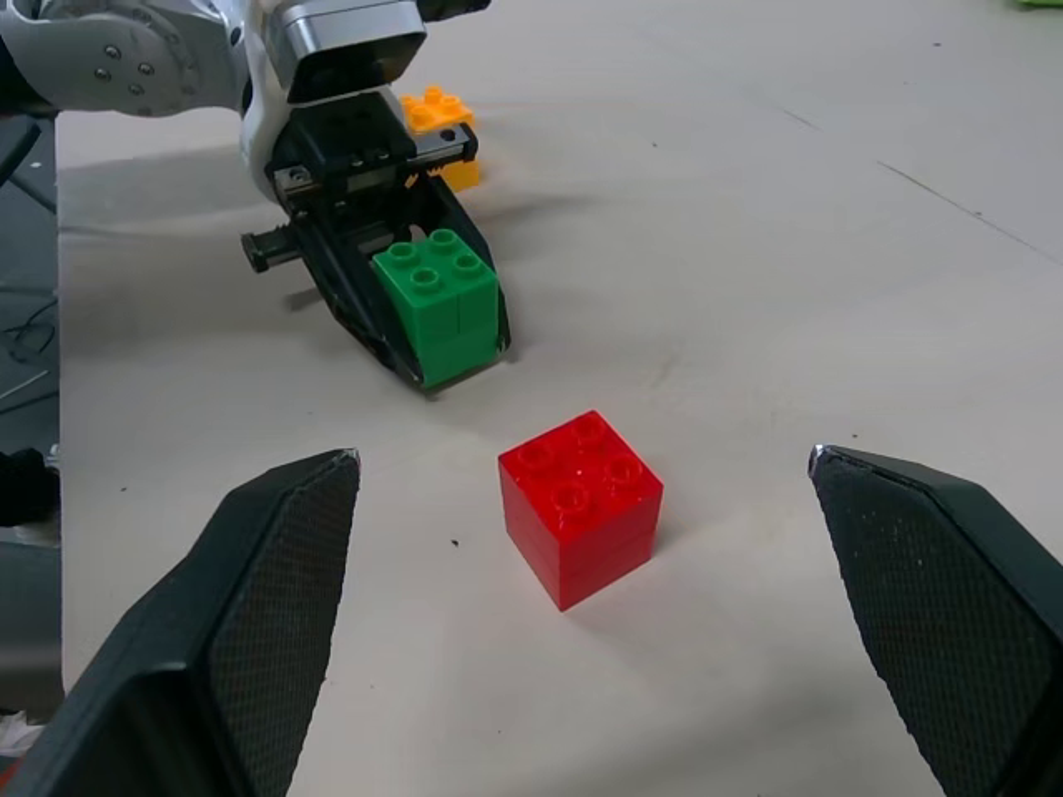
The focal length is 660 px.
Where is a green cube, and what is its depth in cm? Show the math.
Location: (440, 286)
Edges: (422, 241), (476, 366)
Apparent size = sqrt((476 - 422)^2 + (366 - 241)^2) = 136 px
True size: about 4.6 cm
Depth = focal length * true size / apparent size = 660 * 4.6 / 136 = 22.3 cm
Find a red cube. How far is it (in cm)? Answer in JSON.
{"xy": [582, 497], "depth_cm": 15.3}
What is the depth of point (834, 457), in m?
0.095
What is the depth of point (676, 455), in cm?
20.5
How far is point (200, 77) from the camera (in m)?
0.256
